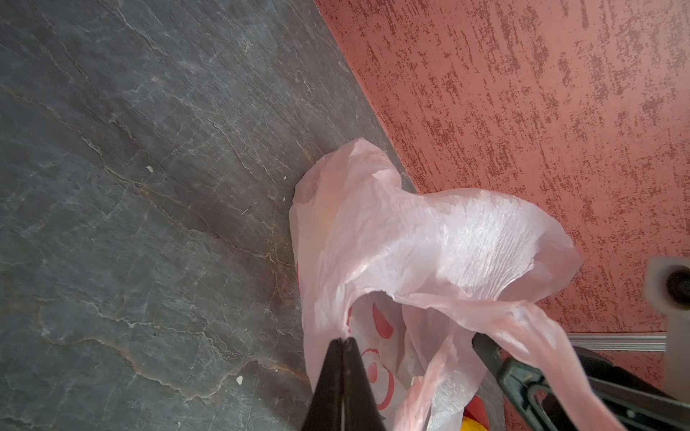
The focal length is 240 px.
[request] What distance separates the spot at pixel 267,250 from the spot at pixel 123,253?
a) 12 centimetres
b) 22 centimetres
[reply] a
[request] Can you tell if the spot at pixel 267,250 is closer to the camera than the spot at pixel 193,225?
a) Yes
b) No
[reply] b
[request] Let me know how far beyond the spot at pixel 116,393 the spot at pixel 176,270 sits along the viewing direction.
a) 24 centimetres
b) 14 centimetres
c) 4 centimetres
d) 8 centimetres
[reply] c
